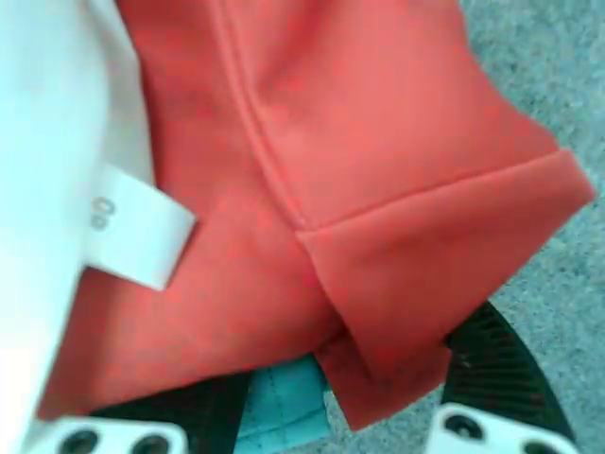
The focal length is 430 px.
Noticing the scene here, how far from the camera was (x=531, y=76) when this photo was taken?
11.8cm

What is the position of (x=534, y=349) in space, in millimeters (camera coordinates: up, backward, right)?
(-40, -137, 77)

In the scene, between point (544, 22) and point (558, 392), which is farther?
point (558, 392)

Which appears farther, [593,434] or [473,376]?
[593,434]

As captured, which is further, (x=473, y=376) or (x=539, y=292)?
(x=539, y=292)

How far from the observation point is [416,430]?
0.466 ft

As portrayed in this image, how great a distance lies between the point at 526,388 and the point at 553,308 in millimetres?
65

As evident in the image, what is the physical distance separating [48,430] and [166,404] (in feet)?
0.064

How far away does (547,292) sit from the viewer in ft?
0.438

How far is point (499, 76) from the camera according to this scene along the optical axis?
11.8 centimetres

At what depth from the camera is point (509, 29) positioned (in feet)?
0.378

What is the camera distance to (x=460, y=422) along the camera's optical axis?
74mm

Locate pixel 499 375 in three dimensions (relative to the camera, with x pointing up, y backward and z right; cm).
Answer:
(-3.0, -8.5, 4.1)

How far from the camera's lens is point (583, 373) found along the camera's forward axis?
0.141 metres

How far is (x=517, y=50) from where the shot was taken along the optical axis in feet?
0.383
